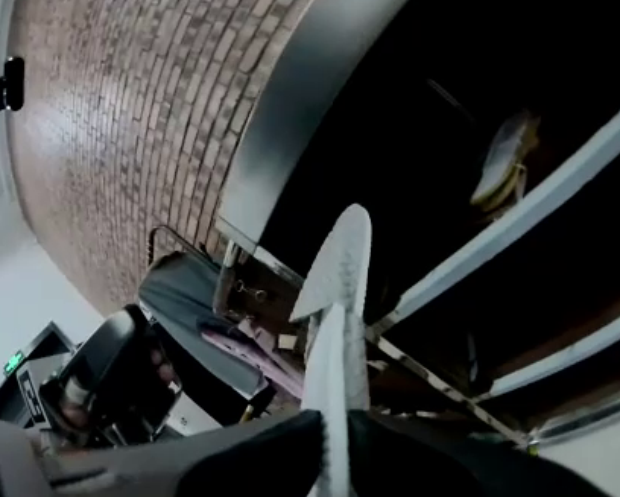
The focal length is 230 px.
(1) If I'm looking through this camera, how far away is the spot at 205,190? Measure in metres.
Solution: Maybe 0.944m.
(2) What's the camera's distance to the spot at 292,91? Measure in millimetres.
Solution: Depth: 232mm.
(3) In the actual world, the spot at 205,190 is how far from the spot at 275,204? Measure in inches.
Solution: Estimated: 30.4in.
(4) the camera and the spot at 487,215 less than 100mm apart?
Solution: nope
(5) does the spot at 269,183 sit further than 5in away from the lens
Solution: yep
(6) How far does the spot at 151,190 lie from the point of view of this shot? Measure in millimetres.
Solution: It's about 1066mm away.
